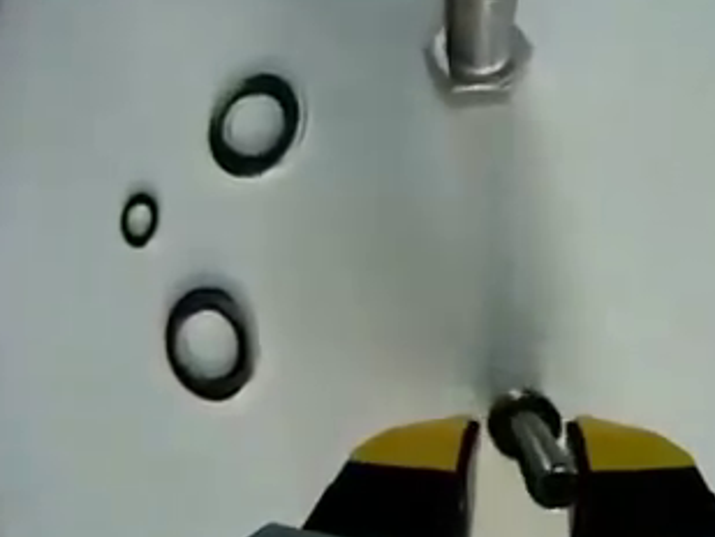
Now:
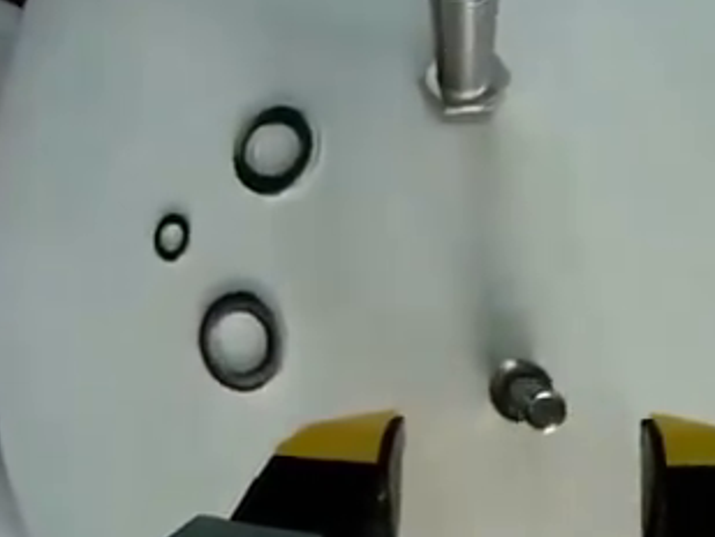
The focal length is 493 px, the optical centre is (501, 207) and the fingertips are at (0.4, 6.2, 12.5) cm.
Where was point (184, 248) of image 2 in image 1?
[153, 234]
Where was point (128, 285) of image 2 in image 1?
[93, 273]
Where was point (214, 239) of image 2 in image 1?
[184, 224]
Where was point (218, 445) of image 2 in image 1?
[187, 460]
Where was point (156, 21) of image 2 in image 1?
out of view
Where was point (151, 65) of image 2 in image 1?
[133, 26]
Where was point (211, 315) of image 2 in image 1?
[179, 312]
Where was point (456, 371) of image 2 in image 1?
[449, 387]
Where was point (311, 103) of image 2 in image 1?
[301, 72]
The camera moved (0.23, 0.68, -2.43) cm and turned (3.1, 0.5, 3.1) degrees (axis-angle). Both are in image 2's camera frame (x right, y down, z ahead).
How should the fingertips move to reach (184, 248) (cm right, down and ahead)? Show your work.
Same point in image 1: (153, 234)
Lens distortion: too large to triangulate
Depth by eye ≈ 15.8 cm
Right of the camera ≈ -12.0 cm
Down from the camera ≈ 1.6 cm
Offset = (right, down, depth) - fingertips = (-12.0, 1.6, 15.8) - (0.4, 6.2, 12.5) = (-12.4, -4.6, 3.3) cm
Would the fingertips close on that exact spot? no
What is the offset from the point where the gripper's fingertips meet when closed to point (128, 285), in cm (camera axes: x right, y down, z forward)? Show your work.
Same point in image 1: (93, 273)
Lens distortion: too large to triangulate
Depth by eye ≈ 15.2 cm
Right of the camera ≈ -14.8 cm
Down from the camera ≈ 3.1 cm
Offset = (right, down, depth) - fingertips = (-14.8, 3.1, 15.2) - (0.4, 6.2, 12.5) = (-15.2, -3.1, 2.7) cm
Would the fingertips close on that exact spot? no
